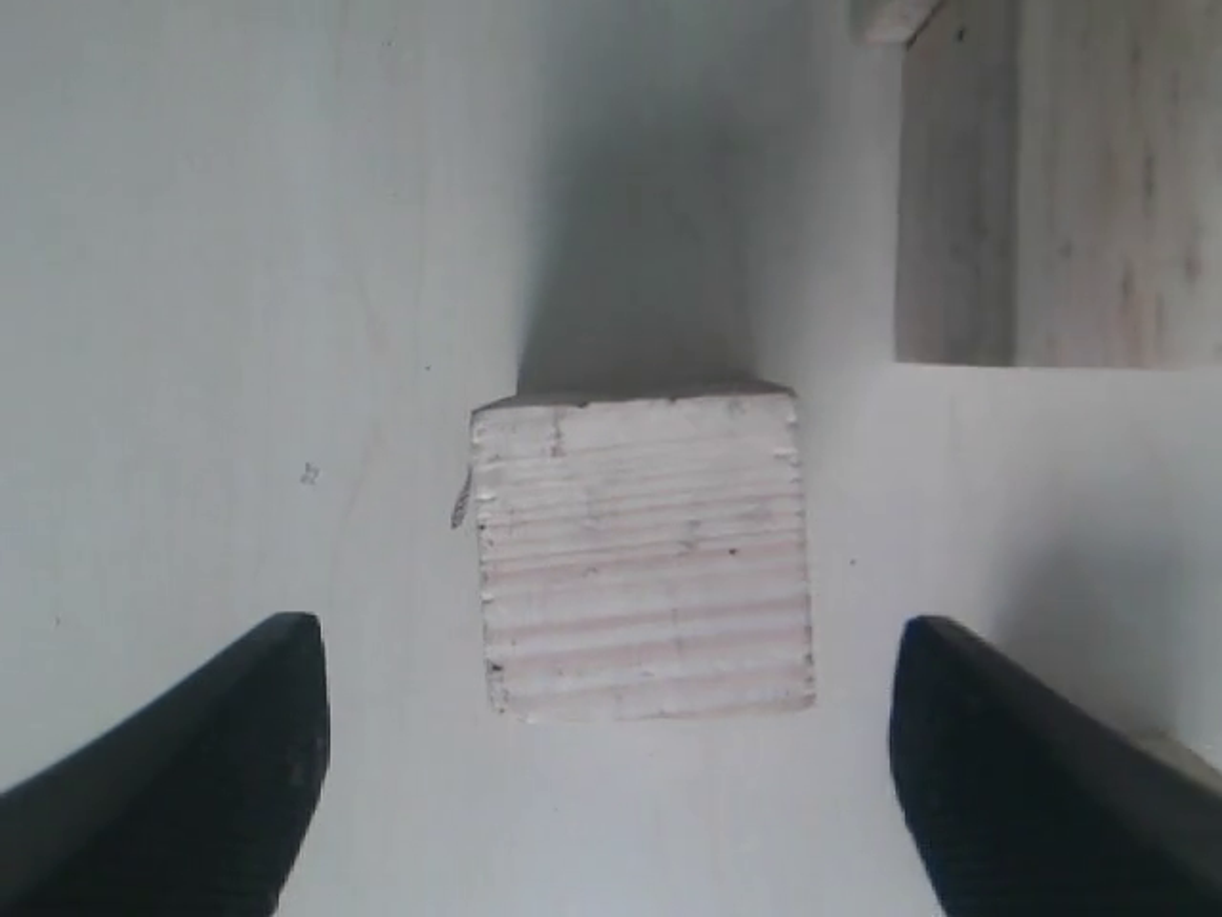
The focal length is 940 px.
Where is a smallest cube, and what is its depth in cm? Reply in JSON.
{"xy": [642, 520], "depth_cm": 14.0}
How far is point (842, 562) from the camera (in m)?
0.19
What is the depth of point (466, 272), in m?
0.19
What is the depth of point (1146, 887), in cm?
6.6
